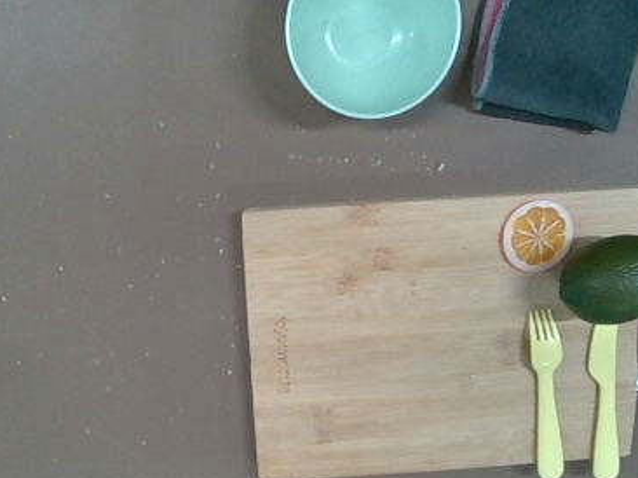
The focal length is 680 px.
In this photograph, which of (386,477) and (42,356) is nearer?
(42,356)

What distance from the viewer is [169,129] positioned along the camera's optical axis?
0.52 m

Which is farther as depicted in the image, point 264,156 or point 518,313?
point 518,313

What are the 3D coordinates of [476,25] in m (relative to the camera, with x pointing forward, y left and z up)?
(0.534, -0.118, 0.161)

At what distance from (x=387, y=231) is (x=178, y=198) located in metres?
0.17

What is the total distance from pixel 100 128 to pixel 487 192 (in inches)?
12.23

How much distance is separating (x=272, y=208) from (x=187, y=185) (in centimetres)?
7.0

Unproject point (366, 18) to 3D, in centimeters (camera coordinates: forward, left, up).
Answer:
(51.1, -3.4, 16.2)

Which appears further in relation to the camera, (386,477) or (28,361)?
(386,477)

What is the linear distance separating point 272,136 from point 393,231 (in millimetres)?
120

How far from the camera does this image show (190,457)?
22.73 inches

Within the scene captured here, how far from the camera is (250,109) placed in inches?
20.71

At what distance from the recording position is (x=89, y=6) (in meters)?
0.50

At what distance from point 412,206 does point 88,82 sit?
26.9cm

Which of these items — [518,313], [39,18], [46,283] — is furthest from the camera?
[518,313]

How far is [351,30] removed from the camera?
20.20 inches

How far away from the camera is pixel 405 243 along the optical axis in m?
0.55

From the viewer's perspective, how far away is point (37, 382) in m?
0.55

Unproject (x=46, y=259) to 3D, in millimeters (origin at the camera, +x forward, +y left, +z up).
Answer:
(528, 221, -16)

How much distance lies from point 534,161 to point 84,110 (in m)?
0.36

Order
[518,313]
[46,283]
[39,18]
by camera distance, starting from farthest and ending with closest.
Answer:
[518,313] → [46,283] → [39,18]

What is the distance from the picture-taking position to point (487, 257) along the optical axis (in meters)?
0.56

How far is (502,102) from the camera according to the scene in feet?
1.72
